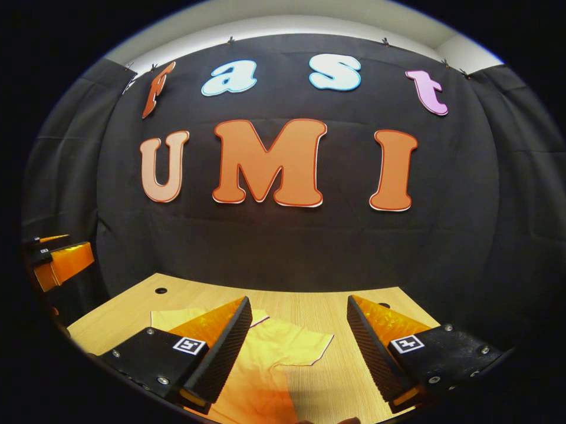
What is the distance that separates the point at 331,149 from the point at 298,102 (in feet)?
0.70

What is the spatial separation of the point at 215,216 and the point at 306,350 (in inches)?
20.57

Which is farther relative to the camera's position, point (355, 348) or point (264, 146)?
point (264, 146)

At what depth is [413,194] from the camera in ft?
1.75

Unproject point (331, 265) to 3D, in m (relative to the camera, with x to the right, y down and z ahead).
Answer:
(0.163, 0.205, 0.602)

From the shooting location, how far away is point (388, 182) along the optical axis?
53.3 centimetres

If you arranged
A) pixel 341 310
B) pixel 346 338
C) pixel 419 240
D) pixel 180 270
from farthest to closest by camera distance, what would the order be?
pixel 180 270 → pixel 419 240 → pixel 341 310 → pixel 346 338

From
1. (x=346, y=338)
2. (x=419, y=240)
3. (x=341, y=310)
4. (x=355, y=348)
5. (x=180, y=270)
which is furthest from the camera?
(x=180, y=270)

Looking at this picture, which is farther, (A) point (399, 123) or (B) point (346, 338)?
(A) point (399, 123)

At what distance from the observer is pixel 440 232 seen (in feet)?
1.79

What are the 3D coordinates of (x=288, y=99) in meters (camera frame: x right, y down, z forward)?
(0.011, -0.420, 0.520)

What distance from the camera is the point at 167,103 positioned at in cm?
55.7

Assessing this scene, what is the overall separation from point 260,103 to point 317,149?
0.876ft

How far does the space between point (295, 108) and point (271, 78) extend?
0.598ft

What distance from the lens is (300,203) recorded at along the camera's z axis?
56.9 centimetres

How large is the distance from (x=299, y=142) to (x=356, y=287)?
23.86 inches

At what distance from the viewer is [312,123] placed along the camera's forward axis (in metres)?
0.52

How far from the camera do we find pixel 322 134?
52.7 centimetres

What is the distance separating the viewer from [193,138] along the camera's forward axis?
22.16 inches

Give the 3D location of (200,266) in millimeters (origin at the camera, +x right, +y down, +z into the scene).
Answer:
(-316, 232, 645)

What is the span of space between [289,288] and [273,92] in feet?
2.57

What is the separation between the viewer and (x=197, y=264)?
2.113 ft

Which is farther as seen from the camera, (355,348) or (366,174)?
(366,174)
